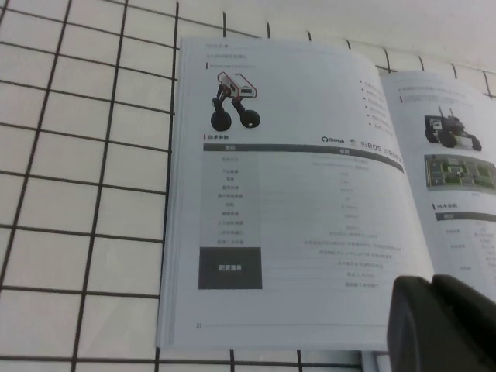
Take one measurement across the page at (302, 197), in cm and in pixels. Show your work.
Physical size: about 20.7 cm
Edges: (171, 190), (413, 204)
Size in the image = sqrt((413 - 171)^2 + (204 - 190)^2) = 242 px
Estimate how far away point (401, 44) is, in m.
0.559
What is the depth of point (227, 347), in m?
0.317
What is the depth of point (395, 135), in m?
0.462
